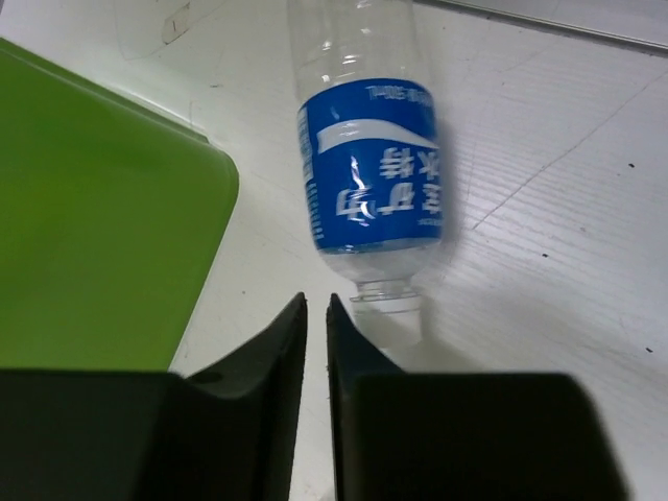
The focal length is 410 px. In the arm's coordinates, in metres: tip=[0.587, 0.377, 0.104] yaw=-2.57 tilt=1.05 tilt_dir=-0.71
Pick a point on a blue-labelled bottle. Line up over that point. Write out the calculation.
Blue-labelled bottle: at (367, 117)
Going straight down, the gripper lands at: (360, 301)
Gap right in the image ≈ 0.012 m
Gap up in the image ≈ 0.076 m
Image right, in the arm's axes = (cos(yaw), sin(yaw)) = (cos(-2.57), sin(-2.57)) = (-0.841, -0.541)
Image up, in the arm's axes = (-sin(yaw), cos(yaw)) = (0.541, -0.841)
Move = gap right × image right + gap up × image up = 0.012 × (-0.841, -0.541) + 0.076 × (0.541, -0.841) = (0.031, -0.070) m
Goal = tip + move = (0.587, 0.377) + (0.031, -0.070) = (0.618, 0.307) m
Distance to move = √(0.031² + (-0.070)²) = 0.077 m
Lined up before moving (within 0.02 m)? 0.077 ≥ 0.02, so no
